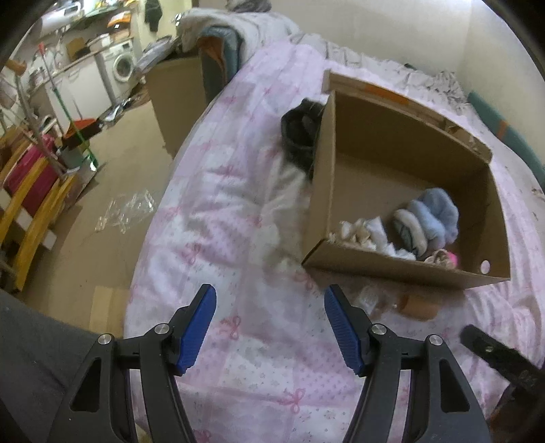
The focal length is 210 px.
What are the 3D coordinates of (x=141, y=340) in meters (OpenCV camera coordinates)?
(-0.050, 0.042, 0.062)

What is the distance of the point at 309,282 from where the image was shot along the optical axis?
7.95 inches

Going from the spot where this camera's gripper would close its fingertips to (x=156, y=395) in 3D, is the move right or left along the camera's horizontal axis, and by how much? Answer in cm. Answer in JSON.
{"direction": "left", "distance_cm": 3.2}

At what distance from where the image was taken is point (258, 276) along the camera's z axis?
0.665 feet

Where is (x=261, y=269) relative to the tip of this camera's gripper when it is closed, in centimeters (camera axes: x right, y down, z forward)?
(-0.9, 0.2, 7.5)

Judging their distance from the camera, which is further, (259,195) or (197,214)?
(259,195)

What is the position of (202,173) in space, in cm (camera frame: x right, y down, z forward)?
(-9.5, -8.2, 27.8)

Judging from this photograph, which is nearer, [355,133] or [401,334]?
[401,334]

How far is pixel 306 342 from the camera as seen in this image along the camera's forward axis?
6.83 inches

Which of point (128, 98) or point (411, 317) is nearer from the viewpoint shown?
point (411, 317)

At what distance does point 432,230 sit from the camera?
193 mm

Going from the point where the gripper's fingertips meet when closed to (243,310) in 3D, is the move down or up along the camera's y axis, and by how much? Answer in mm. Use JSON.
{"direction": "down", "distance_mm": 40}

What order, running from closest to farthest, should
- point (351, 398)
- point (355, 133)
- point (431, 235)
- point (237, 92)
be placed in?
point (351, 398) → point (431, 235) → point (355, 133) → point (237, 92)

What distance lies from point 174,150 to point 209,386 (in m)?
1.034

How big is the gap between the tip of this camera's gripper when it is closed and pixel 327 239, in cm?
4.8

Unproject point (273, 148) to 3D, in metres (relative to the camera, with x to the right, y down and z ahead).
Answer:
(0.005, -0.131, 0.312)

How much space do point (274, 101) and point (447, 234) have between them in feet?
1.304

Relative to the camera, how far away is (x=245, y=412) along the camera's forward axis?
0.122 metres

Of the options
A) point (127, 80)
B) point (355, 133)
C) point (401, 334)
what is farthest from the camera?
point (127, 80)

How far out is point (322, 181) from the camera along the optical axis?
179 millimetres

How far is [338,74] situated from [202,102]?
532mm

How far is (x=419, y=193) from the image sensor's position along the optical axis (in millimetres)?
261

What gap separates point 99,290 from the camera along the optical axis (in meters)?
0.506

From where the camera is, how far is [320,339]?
17.5 centimetres

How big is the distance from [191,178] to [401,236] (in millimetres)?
298

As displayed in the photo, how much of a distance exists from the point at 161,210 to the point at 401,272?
0.308 metres

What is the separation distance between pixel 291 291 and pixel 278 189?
13.8 cm
